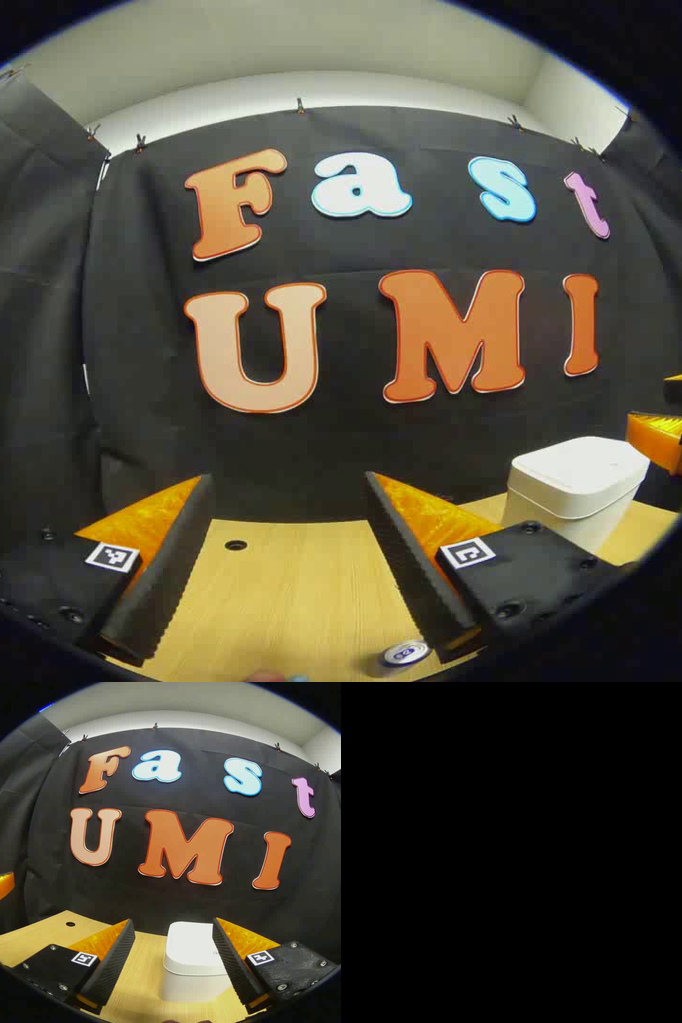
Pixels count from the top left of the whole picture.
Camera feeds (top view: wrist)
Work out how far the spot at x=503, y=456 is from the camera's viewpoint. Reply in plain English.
Roughly 60.6 cm from the viewpoint.
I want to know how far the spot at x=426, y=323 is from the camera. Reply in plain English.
Around 64.8 cm.
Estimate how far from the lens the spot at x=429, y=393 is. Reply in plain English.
It's about 64.1 cm away.
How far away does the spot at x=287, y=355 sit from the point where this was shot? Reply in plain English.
The camera is 63.9 cm from the spot at x=287, y=355.
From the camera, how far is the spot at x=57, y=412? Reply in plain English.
45.2 cm.
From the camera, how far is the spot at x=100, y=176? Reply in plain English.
That's 62.6 cm.
